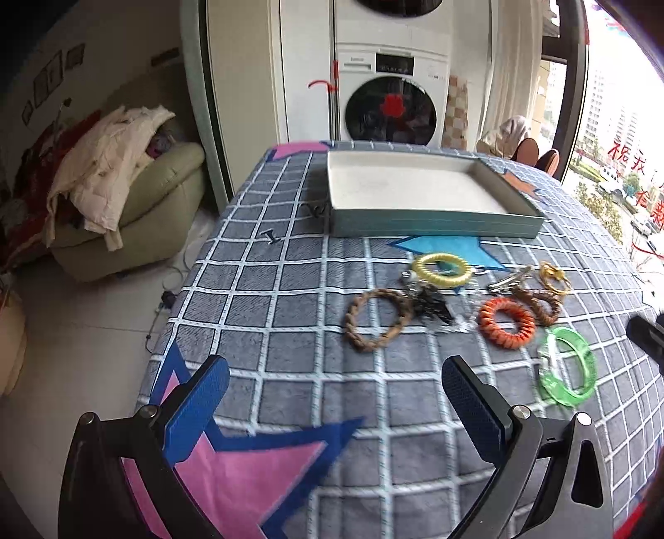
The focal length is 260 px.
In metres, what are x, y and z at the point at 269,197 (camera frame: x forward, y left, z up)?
(0.345, 0.094, 0.124)

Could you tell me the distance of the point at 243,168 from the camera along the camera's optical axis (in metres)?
1.036

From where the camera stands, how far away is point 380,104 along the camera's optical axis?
1.053m

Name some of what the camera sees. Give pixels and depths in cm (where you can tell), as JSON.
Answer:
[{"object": "green bangle", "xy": [569, 371]}, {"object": "orange coil bracelet", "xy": [506, 322]}, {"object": "yellow coil bracelet", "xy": [442, 270]}, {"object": "braided brown bracelet", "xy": [377, 320]}, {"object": "empty teal tray", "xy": [436, 226], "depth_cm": 25.9}]

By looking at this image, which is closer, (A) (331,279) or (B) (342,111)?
(A) (331,279)

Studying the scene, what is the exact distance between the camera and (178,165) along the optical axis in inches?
29.59

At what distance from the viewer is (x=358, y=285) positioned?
0.222m

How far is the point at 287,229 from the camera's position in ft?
0.942

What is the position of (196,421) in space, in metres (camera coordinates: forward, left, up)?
(0.073, 0.051, -0.050)

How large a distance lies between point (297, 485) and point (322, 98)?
4.652 feet

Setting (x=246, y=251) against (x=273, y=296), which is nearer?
(x=273, y=296)

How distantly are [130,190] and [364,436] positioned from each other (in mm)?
1058

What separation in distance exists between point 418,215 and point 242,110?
98.8 centimetres

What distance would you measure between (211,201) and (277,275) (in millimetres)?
1232

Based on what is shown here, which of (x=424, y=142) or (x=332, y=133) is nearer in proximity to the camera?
(x=332, y=133)

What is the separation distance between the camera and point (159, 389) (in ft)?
0.494

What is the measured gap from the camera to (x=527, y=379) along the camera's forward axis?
0.490ft

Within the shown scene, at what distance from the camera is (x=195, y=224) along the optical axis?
3.805 ft
